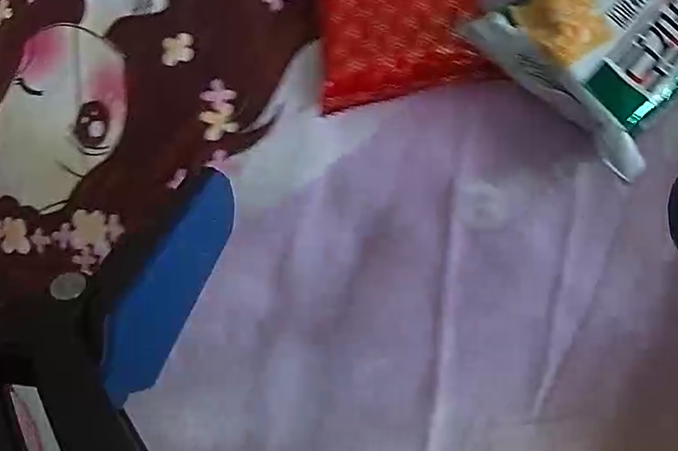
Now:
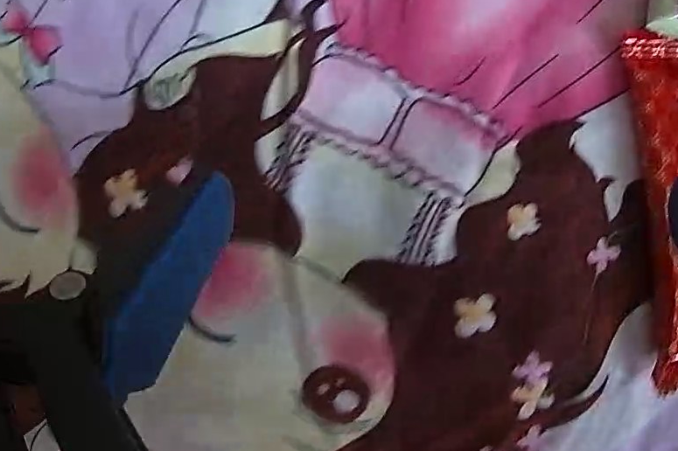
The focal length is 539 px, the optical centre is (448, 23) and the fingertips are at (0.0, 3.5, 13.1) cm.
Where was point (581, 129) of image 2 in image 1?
out of view
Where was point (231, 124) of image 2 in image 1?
out of view
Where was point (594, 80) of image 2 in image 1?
out of view
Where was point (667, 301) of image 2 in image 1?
[333, 36]
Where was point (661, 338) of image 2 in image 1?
[328, 69]
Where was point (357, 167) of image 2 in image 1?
out of view
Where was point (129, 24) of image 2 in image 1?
out of view
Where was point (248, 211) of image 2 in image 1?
[59, 3]
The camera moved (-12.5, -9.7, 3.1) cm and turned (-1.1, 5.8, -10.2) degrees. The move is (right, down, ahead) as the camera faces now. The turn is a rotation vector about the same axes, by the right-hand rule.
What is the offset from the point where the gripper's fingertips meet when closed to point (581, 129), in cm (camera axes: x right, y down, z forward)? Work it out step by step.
Match in image 1: out of view, so can't triangulate
Depth by eye ≈ 16.4 cm
Right of the camera ≈ 4.2 cm
Down from the camera ≈ 3.4 cm
Offset = (right, down, depth) − fingertips = (4.2, 3.4, 16.4) − (0.0, 3.5, 13.1) = (4.2, -0.1, 3.3) cm
Would closing now pinch that exact spot? no
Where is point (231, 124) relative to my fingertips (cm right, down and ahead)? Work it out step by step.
Match in image 1: out of view, so can't triangulate
Depth by eye ≈ 14.4 cm
Right of the camera ≈ -6.2 cm
Down from the camera ≈ 2.9 cm
Offset = (right, down, depth) − fingertips = (-6.2, 2.9, 14.4) − (0.0, 3.5, 13.1) = (-6.2, -0.6, 1.3) cm
Would closing now pinch that exact spot? no
